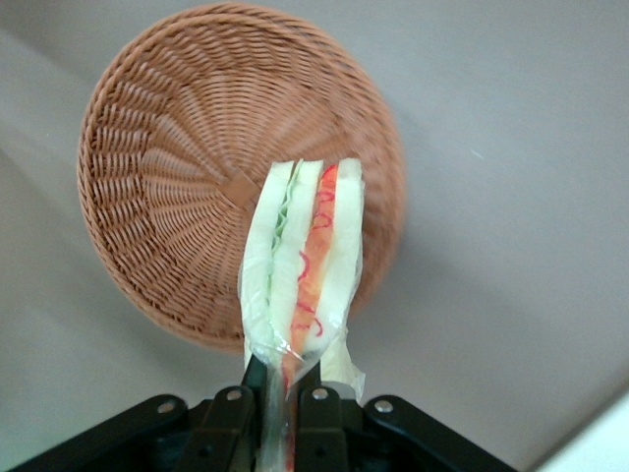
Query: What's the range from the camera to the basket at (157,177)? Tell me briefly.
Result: Close to 0.374 m.
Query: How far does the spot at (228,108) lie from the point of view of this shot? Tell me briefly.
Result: Maybe 0.347 m.
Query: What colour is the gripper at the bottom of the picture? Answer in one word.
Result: Black
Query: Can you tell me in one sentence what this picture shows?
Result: A black gripper is holding a plastic-wrapped sandwich over a round wicker basket on a plain grey surface.
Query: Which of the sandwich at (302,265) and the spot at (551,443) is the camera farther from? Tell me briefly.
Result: The spot at (551,443), I'd say.
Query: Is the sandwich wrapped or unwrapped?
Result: It is wrapped in clear plastic.
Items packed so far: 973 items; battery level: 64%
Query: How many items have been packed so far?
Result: So far, 973 items have been packed.
